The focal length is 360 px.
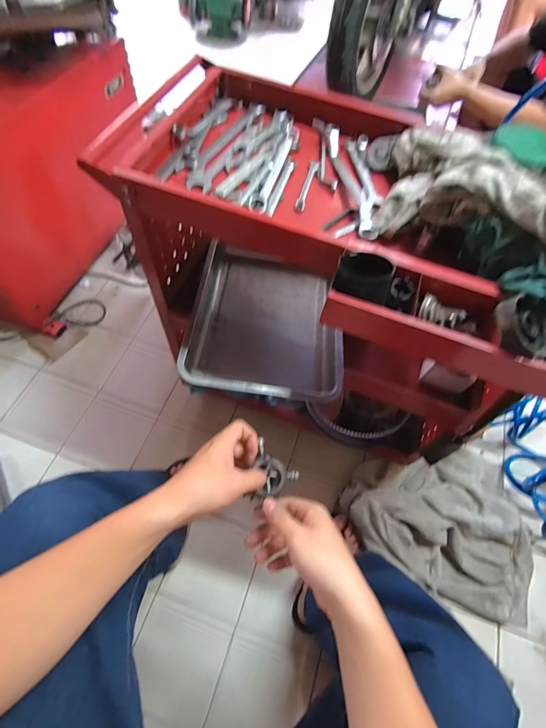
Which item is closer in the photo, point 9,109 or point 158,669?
point 158,669

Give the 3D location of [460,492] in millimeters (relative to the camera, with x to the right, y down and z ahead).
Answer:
(494, 337, 958)

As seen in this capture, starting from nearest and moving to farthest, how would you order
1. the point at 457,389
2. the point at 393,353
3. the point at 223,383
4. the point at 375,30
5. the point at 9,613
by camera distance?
the point at 9,613 < the point at 223,383 < the point at 457,389 < the point at 393,353 < the point at 375,30

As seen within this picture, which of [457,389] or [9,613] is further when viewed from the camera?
[457,389]

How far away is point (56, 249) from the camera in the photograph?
1166 millimetres

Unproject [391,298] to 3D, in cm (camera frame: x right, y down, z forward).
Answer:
(14.8, -8.2, 45.4)

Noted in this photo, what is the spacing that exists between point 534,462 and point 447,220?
0.898m

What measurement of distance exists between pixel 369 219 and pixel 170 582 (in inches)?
34.45

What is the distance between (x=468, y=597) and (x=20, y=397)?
1.263m

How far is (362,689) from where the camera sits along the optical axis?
33.1cm

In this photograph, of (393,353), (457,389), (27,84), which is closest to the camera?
(457,389)

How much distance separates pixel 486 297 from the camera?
0.443 meters

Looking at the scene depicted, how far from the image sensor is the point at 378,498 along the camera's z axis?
87.5 cm

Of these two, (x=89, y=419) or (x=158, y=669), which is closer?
(x=158, y=669)

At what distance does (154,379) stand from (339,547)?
2.849 feet

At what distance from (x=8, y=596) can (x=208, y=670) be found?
64.7 cm

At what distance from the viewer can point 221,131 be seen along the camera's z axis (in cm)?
62.2

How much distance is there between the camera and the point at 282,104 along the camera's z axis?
71.2 centimetres

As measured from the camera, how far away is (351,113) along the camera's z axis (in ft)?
2.271

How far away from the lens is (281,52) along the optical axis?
198.6 centimetres

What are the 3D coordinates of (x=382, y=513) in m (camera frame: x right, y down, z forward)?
(0.260, 0.355, 0.865)

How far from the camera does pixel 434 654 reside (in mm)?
394

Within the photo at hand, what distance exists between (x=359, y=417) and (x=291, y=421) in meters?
0.178
